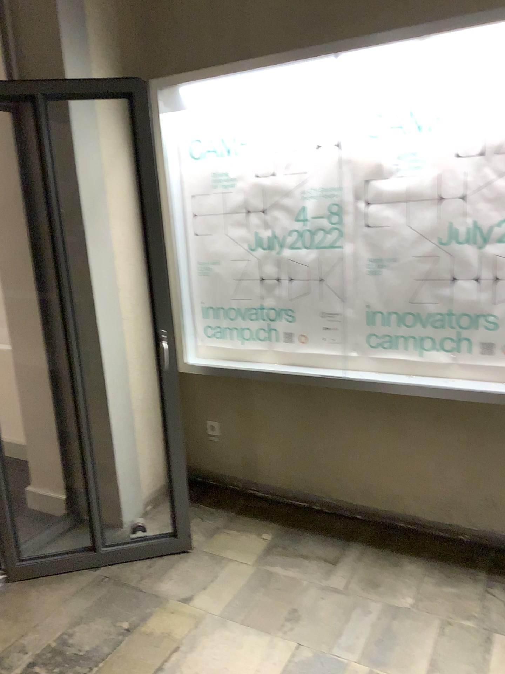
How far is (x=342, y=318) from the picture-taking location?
2.68 metres

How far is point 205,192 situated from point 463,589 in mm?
2178

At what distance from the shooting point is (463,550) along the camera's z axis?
2.54m

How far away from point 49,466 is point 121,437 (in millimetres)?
577

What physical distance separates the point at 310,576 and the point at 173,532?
2.19ft

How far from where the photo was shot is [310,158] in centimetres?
259

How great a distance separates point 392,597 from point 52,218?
6.79 feet

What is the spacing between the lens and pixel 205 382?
3.20 meters

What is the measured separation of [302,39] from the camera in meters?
2.53

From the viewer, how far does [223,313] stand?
3.00 m

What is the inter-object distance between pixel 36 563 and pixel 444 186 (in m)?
2.42

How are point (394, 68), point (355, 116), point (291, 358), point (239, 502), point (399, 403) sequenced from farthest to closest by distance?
point (239, 502) > point (291, 358) > point (399, 403) > point (355, 116) > point (394, 68)

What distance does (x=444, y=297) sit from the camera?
2.43 meters

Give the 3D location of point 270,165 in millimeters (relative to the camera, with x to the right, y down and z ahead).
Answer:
(94, -786, 2693)

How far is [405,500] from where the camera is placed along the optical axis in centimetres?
275

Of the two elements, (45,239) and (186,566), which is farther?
(186,566)

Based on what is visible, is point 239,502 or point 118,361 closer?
point 118,361

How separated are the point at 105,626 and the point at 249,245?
181 cm

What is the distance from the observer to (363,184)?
2498 millimetres

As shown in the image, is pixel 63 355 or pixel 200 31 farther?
pixel 200 31

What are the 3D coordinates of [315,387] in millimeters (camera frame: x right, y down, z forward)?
(326, 291, 2840)

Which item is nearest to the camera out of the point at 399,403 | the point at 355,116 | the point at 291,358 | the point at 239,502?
the point at 355,116

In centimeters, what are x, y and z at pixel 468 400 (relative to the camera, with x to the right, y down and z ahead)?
(93, 30, 240)
